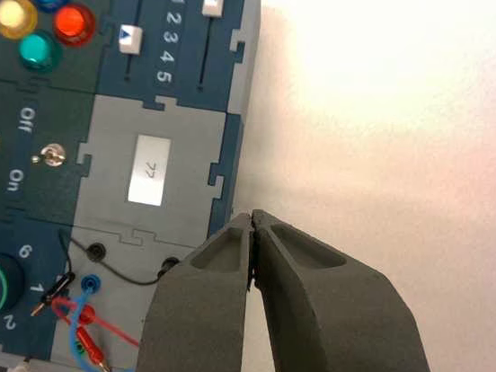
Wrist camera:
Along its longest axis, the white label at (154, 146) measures 0.048 m.
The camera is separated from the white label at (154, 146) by 0.278 m.
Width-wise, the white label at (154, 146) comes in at 0.024 m.
